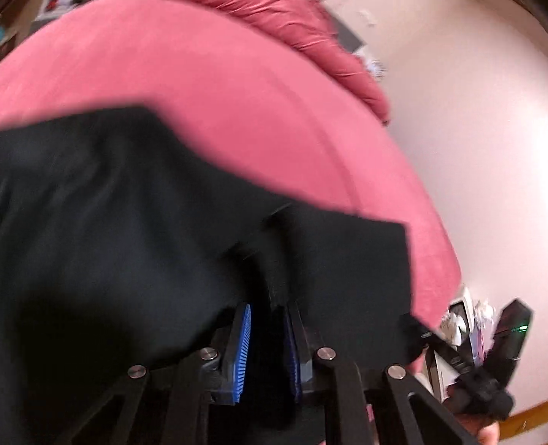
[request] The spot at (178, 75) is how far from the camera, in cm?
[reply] 25.0 cm.
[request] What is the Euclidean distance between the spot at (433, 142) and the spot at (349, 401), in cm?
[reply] It comes to 211.8 cm.
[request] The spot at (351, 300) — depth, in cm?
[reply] 15.0 cm from the camera.
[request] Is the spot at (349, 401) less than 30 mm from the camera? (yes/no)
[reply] No.
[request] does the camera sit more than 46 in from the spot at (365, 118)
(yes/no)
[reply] No.
